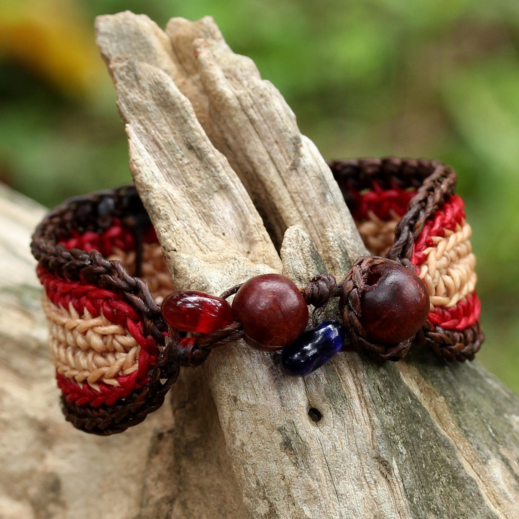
> how long is the blue glass bead near [313, 348] actually, not in the image
(in cm)
1.1cm
> Tell me how wide the blue glass bead near [313, 348] is. (in cm)
0.5cm
> What's the minimum gripper opening that fits around the knotted cord loop in cm?
1.5cm
> I need the width of the brown wooden bead near [393, 304]. (in cm)
1.2cm
